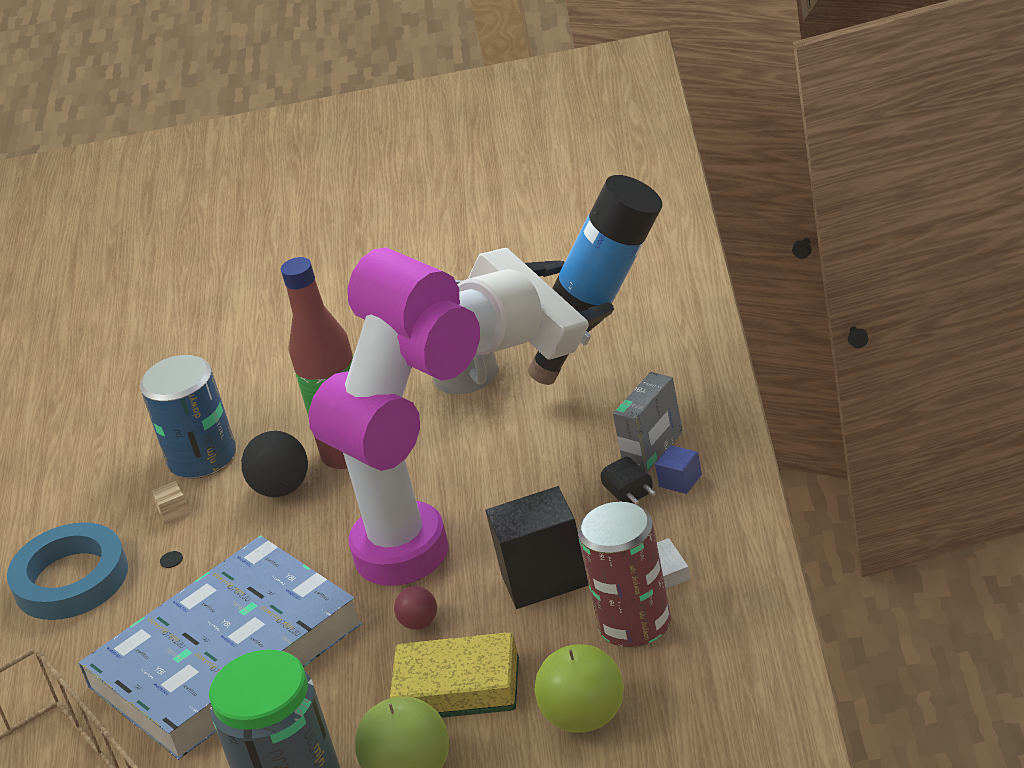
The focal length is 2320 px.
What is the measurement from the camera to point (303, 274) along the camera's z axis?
2.229m

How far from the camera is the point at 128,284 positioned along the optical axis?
106.54 inches

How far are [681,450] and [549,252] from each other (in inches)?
17.44

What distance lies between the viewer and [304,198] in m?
2.787

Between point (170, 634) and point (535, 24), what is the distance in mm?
2929

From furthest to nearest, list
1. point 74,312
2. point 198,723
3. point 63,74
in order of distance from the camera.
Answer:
point 63,74 → point 74,312 → point 198,723

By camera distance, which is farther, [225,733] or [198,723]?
[198,723]

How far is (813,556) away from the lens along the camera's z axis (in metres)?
3.413

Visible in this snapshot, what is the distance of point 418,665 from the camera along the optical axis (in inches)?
80.90

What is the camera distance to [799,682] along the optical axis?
1.996 meters

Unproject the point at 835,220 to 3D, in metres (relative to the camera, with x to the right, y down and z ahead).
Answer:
(0.417, -0.211, 2.991)

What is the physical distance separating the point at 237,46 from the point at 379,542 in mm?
3033

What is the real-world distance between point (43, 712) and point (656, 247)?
860mm

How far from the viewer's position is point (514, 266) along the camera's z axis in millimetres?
2230

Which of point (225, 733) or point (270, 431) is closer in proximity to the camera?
point (225, 733)

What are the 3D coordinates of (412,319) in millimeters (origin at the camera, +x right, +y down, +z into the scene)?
(-89, -58, 2074)

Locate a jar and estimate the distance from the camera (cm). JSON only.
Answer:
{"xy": [270, 714], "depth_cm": 187.0}

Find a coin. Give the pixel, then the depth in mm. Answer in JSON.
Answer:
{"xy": [171, 559], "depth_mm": 2284}

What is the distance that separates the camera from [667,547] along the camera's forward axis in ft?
7.029
